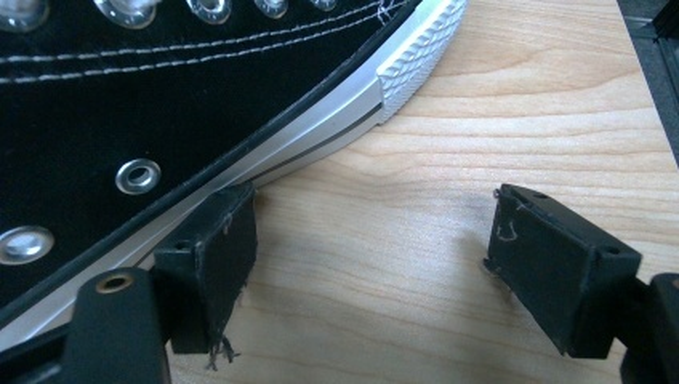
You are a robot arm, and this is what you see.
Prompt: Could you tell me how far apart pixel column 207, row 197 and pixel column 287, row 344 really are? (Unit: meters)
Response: approximately 0.046 meters

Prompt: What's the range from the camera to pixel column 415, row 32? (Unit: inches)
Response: approximately 4.1 inches

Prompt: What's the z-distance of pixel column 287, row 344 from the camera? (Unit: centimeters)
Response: approximately 9.4 centimeters

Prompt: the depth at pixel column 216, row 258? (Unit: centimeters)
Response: approximately 6.6 centimeters

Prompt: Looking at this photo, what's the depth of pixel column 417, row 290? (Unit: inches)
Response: approximately 4.0 inches

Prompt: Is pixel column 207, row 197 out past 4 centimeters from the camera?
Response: yes

